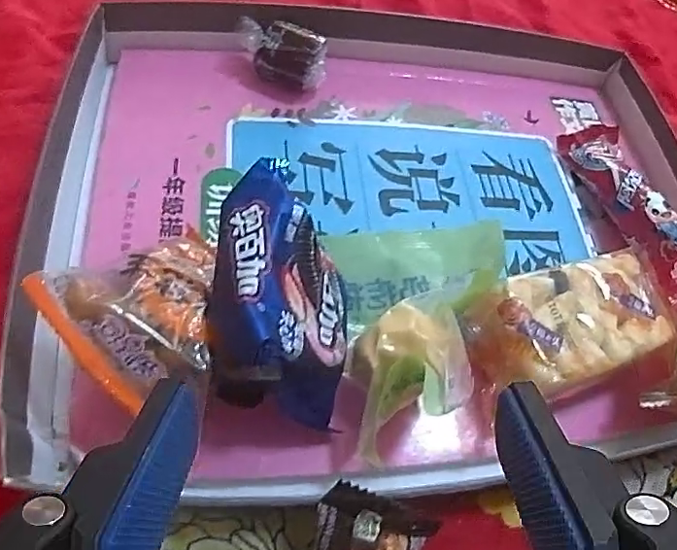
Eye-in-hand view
**Question:** Quick one: depth of the blue Oreo pack @ (278, 295) (centimetres)?
**Answer:** 16.7 centimetres

**Question:** Quick one: depth of the small dark sweet @ (283, 52) (centimetres)?
**Answer:** 26.9 centimetres

**Question:** Quick one: depth of the shallow grey tray @ (54, 193) (centimetres)?
**Answer:** 21.6 centimetres

**Question:** Quick one: depth of the green-and-yellow packet @ (414, 329) (centimetres)?
**Answer:** 19.7 centimetres

**Question:** Quick one: depth of the red wrapper @ (637, 203) (centimetres)?
**Answer:** 25.7 centimetres

**Question:** Quick one: depth of the orange packet @ (132, 320) (centimetres)?
**Answer:** 16.6 centimetres

